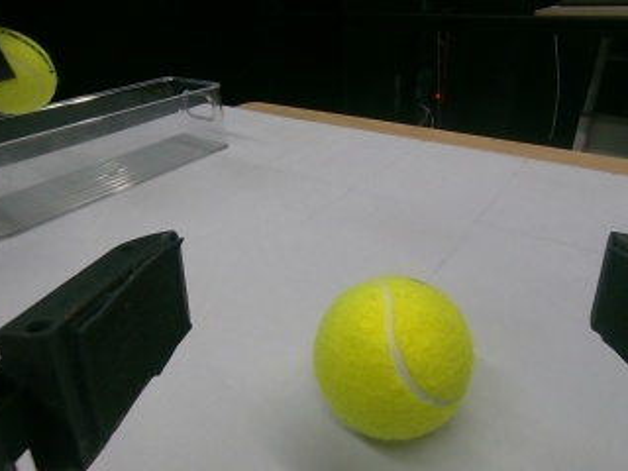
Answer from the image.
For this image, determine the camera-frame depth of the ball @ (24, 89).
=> 36.6 cm
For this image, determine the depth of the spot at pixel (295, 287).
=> 27.8 cm
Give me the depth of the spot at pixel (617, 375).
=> 19.3 cm
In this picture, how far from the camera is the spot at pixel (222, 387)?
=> 21.4 cm
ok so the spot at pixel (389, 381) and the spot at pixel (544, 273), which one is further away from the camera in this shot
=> the spot at pixel (544, 273)
